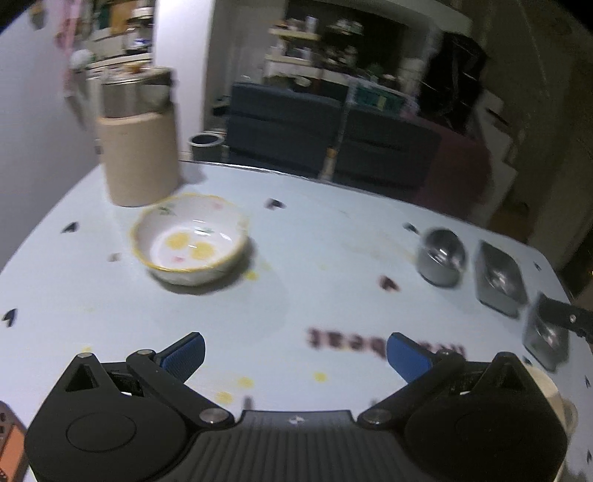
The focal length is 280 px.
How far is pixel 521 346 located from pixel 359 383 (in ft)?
1.06

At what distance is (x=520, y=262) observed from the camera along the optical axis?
1.663 ft

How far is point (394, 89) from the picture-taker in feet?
5.03

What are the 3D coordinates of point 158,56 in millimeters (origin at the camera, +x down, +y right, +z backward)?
(-1499, -965, -1313)

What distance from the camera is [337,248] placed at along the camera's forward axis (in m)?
0.41

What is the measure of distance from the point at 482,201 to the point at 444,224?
2036 millimetres

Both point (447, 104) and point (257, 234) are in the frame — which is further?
point (447, 104)

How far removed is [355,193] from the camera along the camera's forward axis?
535mm

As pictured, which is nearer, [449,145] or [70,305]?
[70,305]

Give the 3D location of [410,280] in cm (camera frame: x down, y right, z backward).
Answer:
(1.5, 17.3, -39.4)

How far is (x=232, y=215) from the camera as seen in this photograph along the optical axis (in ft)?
1.20

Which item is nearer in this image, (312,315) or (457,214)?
(312,315)

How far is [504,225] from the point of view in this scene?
6.997ft

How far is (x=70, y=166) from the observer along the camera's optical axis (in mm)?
684

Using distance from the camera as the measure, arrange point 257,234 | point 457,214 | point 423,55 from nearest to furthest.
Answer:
point 257,234 → point 423,55 → point 457,214

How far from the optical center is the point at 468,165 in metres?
1.60

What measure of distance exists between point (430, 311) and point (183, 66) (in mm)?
2038

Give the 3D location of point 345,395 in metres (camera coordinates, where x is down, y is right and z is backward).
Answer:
(0.129, 0.051, -0.262)

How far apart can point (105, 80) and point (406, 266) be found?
55.6cm

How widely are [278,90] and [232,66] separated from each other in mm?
1581

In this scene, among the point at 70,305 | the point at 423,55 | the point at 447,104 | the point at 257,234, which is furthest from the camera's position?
the point at 447,104

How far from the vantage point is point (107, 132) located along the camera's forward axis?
29.7 cm

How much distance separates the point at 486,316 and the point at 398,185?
722 mm
